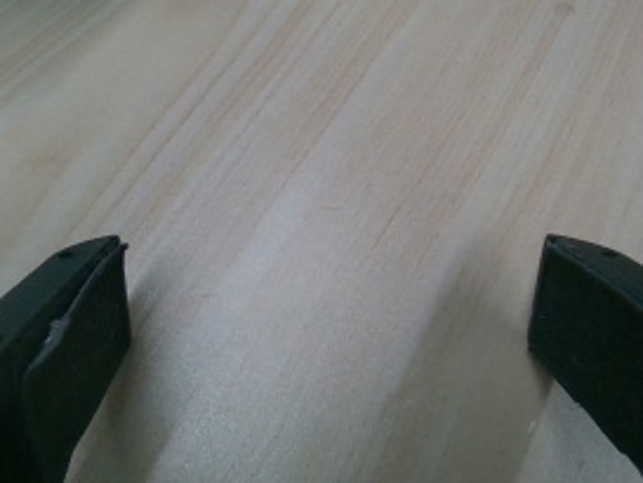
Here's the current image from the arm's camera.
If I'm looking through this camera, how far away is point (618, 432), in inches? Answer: I'd say 3.0 in.
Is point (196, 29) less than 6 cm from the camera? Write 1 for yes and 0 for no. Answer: 0
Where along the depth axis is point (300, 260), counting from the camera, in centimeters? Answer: I'd say 11.2 cm.
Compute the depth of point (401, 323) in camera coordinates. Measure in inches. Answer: About 4.2 in.
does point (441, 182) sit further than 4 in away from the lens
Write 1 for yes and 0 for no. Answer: 1
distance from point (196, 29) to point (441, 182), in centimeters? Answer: About 8.1 cm, straight-line.
